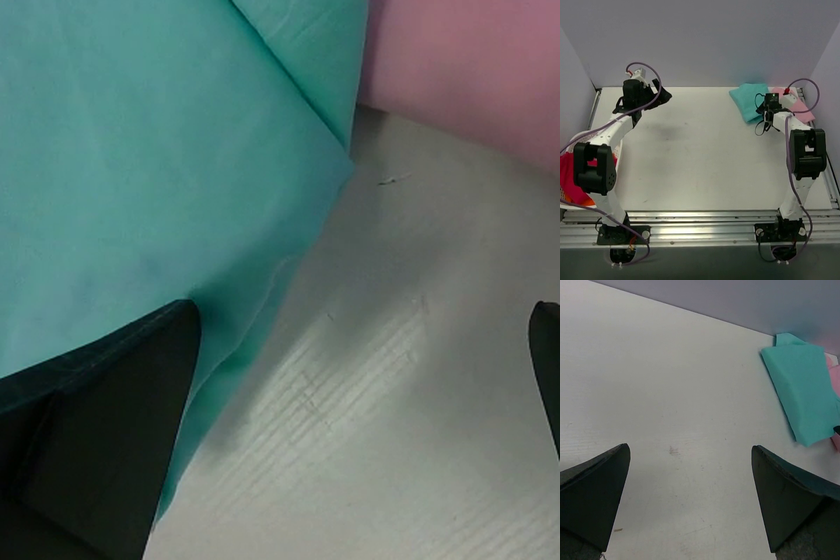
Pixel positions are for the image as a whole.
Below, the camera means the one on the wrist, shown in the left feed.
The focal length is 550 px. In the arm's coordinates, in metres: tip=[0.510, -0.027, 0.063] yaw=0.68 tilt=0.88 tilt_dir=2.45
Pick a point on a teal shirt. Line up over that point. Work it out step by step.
Teal shirt: pixel (101, 141)
Spot straight below the gripper: (390, 285)
Error right in the picture ≈ -0.079 m
Error up in the picture ≈ 0.047 m
Picture right, in the arm's axes = (cos(yaw), sin(yaw)) = (cos(0.68), sin(0.68)) = (0.778, 0.629)
Picture up, in the arm's axes = (-sin(yaw), cos(yaw)) = (-0.629, 0.778)
Move = error right × picture right + error up × picture up = -0.079 × (0.778, 0.629) + 0.047 × (-0.629, 0.778) = (-0.091, -0.013) m
Goal = tip + move = (0.510, -0.027) + (-0.091, -0.013) = (0.419, -0.040) m
Distance to move = √((-0.091)² + (-0.013)²) = 0.092 m
Lined up to begin with (within 0.02 m)? 0.092 ≥ 0.02, so no
